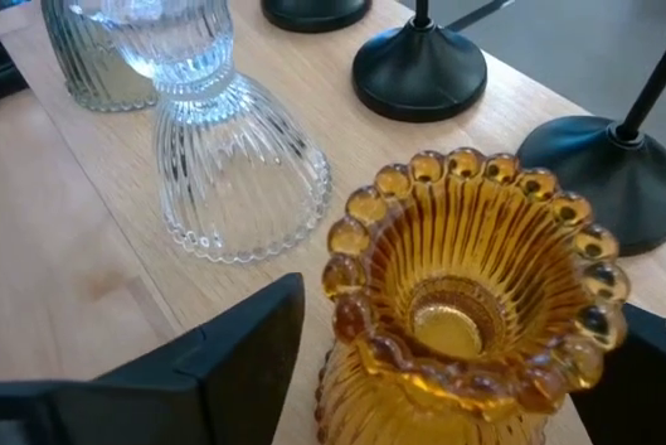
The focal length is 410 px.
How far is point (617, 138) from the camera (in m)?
0.15
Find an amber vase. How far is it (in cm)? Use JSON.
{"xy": [476, 284], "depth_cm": 9.0}
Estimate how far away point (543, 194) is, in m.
0.08
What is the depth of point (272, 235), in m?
0.15
